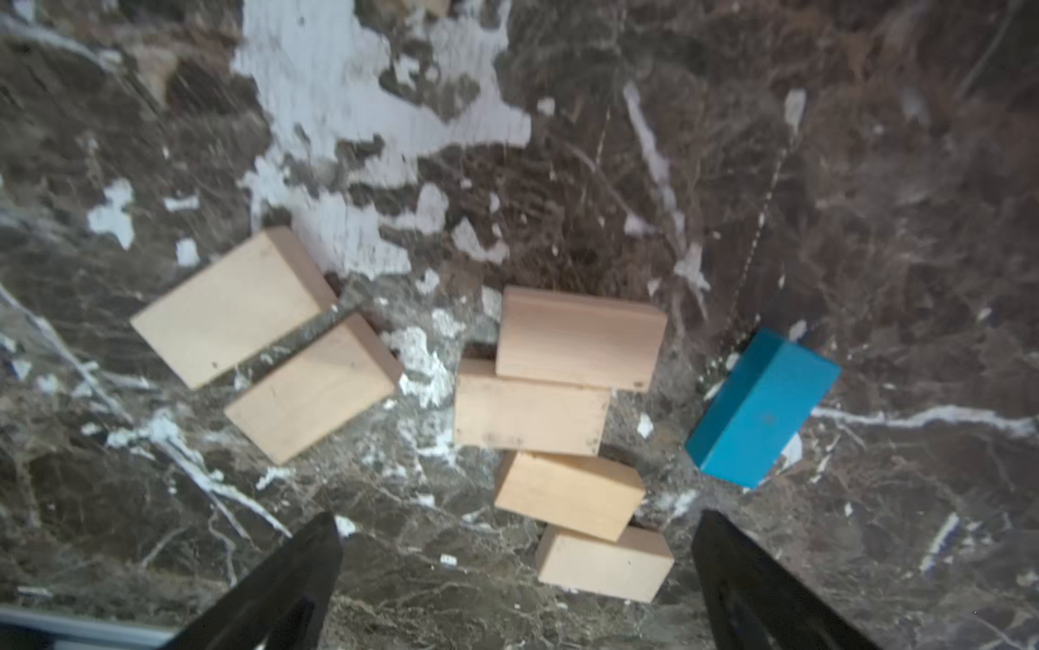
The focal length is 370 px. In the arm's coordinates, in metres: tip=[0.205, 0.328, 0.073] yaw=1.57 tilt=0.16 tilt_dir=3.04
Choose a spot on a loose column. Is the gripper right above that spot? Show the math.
Loose column: pixel (531, 414)
Spot straight below the gripper: (516, 422)
Offset right in the picture ≈ 0.006 m
Offset up in the picture ≈ 0.003 m
Picture right, in the arm's axes = (cos(yaw), sin(yaw)) = (cos(1.57), sin(1.57)) = (0.001, 1.000)
Picture up, in the arm's axes = (-sin(yaw), cos(yaw)) = (-1.000, 0.001)
Move = offset right × picture right + offset up × picture up = 0.006 × (0.001, 1.000) + 0.003 × (-1.000, 0.001) = (-0.003, 0.006) m
Goal = tip + move = (0.205, 0.328) + (-0.003, 0.006) = (0.202, 0.334) m
Distance to move = √((-0.003)² + 0.006²) = 0.007 m
Lined up (within 0.02 m)? 0.007 < 0.02, so yes
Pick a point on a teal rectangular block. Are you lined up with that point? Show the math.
Teal rectangular block: pixel (761, 408)
Spot straight below the gripper: (516, 422)
Offset right in the picture ≈ 0.098 m
Offset up in the picture ≈ 0.004 m
Picture right, in the arm's axes = (cos(yaw), sin(yaw)) = (cos(1.57), sin(1.57)) = (0.001, 1.000)
Picture up, in the arm's axes = (-sin(yaw), cos(yaw)) = (-1.000, 0.001)
Move = offset right × picture right + offset up × picture up = 0.098 × (0.001, 1.000) + 0.004 × (-1.000, 0.001) = (-0.004, 0.098) m
Goal = tip + move = (0.205, 0.328) + (-0.004, 0.098) = (0.201, 0.426) m
Distance to move = √((-0.004)² + 0.098²) = 0.098 m
Lined up (within 0.02 m)? 0.098 ≥ 0.02, so no
